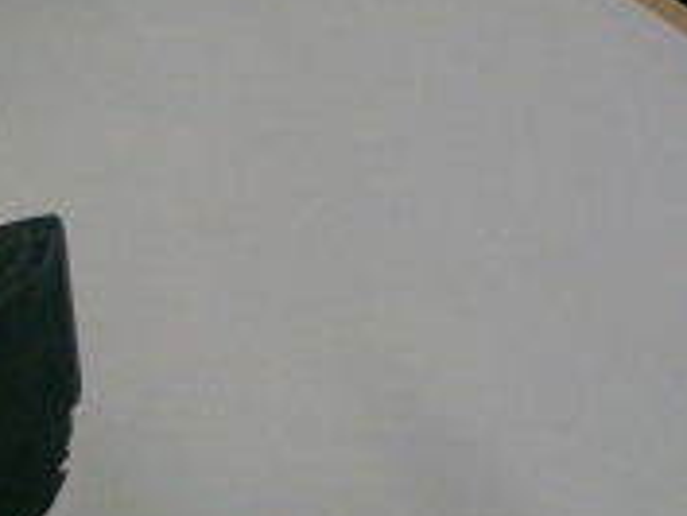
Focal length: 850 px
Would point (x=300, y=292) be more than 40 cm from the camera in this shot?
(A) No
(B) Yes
A
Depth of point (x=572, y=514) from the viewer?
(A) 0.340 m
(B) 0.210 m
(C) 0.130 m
B
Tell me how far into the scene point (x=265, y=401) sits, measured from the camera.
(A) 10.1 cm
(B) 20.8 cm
B
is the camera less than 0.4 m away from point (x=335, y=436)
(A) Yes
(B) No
A
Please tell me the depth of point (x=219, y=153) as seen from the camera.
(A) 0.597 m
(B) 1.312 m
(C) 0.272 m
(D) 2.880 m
C
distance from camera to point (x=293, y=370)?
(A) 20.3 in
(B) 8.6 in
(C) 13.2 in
B
